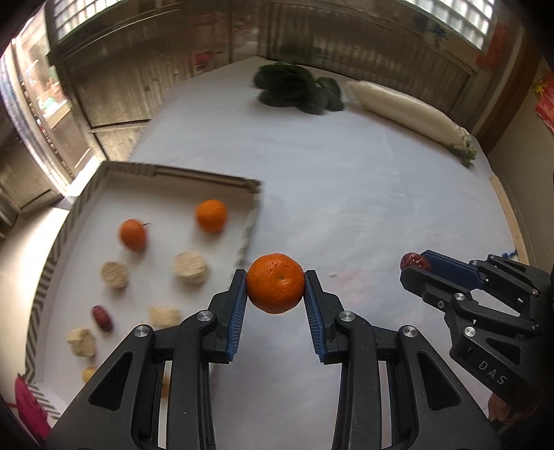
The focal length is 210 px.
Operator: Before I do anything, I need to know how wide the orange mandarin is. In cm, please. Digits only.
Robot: 3.1
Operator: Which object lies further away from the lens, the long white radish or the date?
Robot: long white radish
